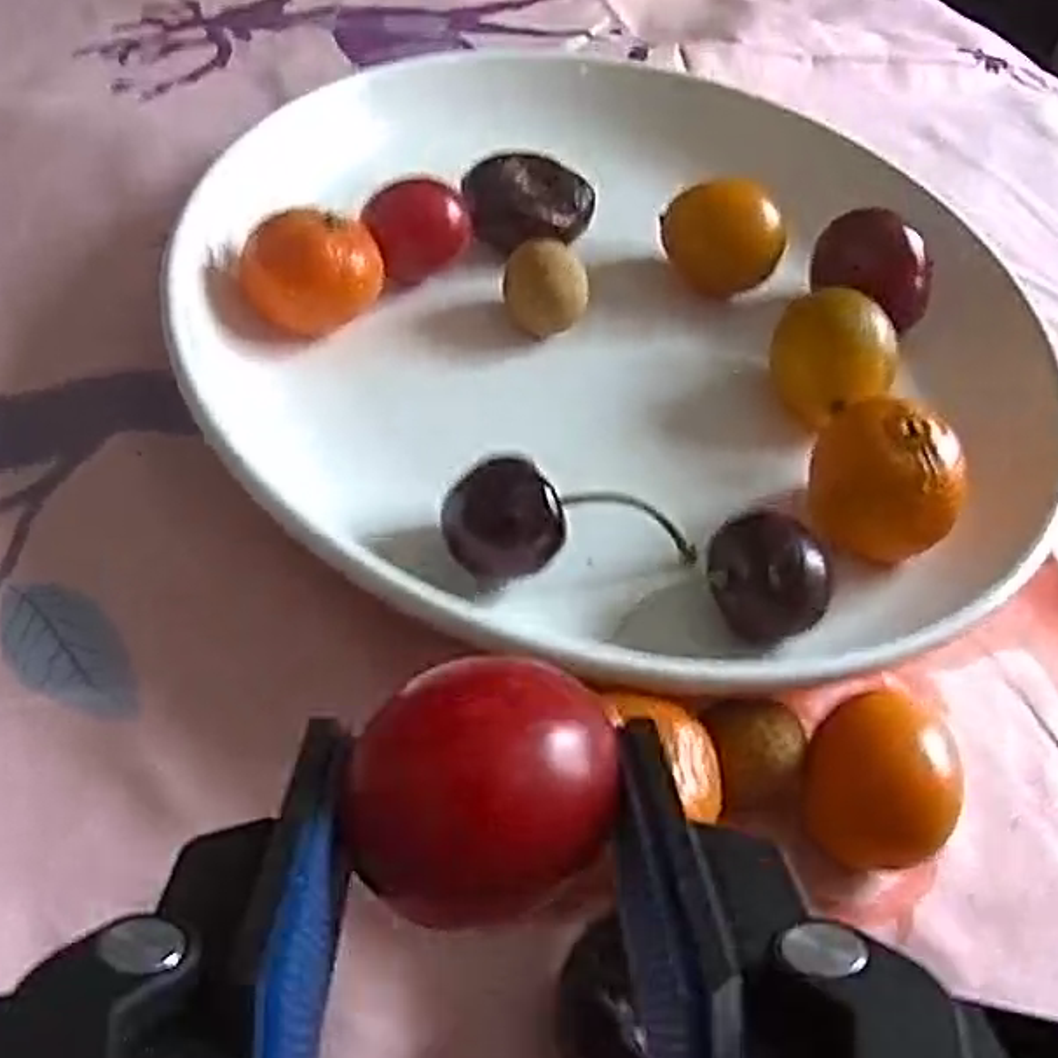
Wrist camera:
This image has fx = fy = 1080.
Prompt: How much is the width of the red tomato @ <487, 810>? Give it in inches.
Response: approximately 1.1 inches

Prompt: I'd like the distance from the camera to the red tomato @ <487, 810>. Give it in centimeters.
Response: approximately 10.4 centimeters

